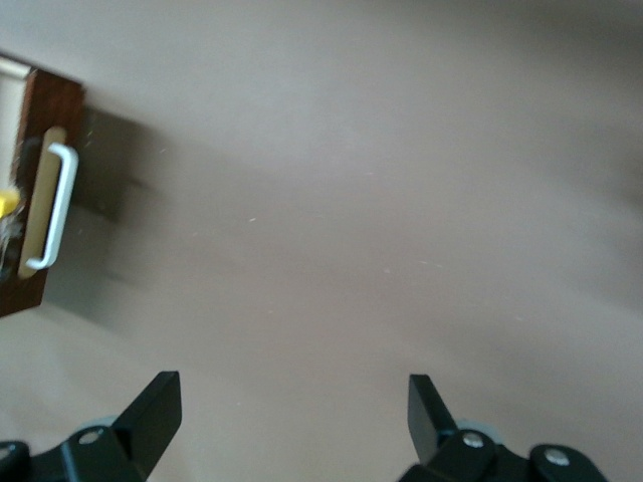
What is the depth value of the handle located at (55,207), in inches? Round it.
20 inches.
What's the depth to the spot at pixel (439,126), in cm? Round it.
53 centimetres.
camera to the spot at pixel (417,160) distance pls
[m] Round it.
0.54 metres.
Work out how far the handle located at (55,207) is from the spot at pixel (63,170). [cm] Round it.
5 centimetres.
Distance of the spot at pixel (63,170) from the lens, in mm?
483 millimetres.
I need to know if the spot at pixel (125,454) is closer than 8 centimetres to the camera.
Nope.
